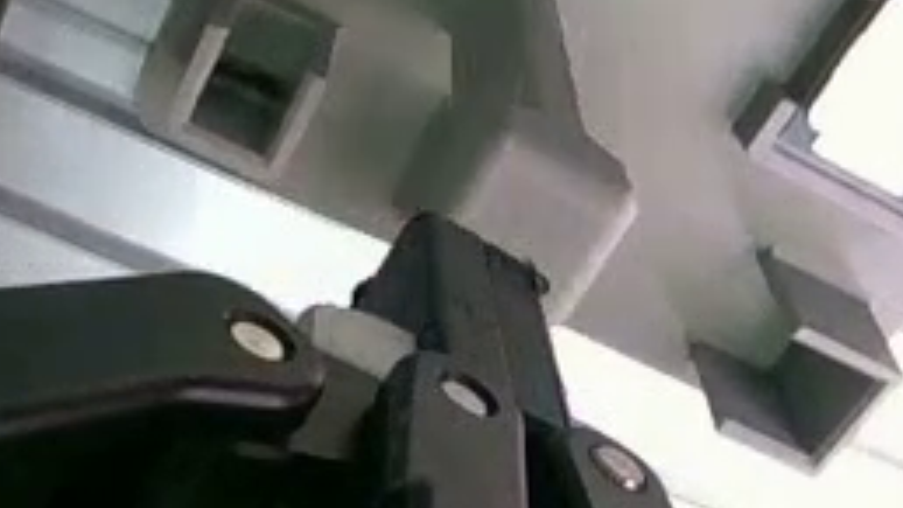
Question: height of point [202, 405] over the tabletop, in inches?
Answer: 10.1 in

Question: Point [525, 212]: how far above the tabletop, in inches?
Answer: 5.6 in

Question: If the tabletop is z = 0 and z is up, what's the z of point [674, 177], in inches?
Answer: 0.0 in

